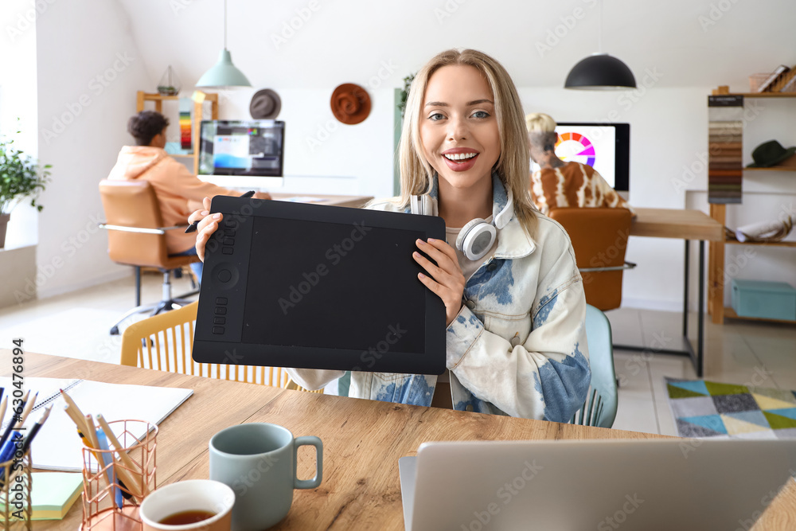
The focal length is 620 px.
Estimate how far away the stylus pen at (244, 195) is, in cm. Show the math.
Opposite edges: (184, 232), (254, 190)
Physical size across the line of sight ≈ 12.5 cm
Size in pixels = √((254 − 184)² + (232 − 190)²) = 82 px
Depth = focal length × physical size ÷ size in pixels = 620 × 12.5 ÷ 82 = 94.5 cm
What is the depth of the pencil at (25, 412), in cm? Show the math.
Opposite edges: (29, 390), (15, 428)
Physical size across the line of sight ≈ 4.1 cm
Size in pixels = √((29 − 15)² + (428 − 390)²) = 40 px
Depth = focal length × physical size ÷ size in pixels = 620 × 4.1 ÷ 40 = 63.5 cm
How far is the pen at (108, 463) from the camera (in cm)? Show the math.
Opposite edges: (99, 428), (121, 508)
Physical size across the line of sight ≈ 8.6 cm
Size in pixels = √((121 − 99)² + (508 − 428)²) = 83 px
Depth = focal length × physical size ÷ size in pixels = 620 × 8.6 ÷ 83 = 64.2 cm
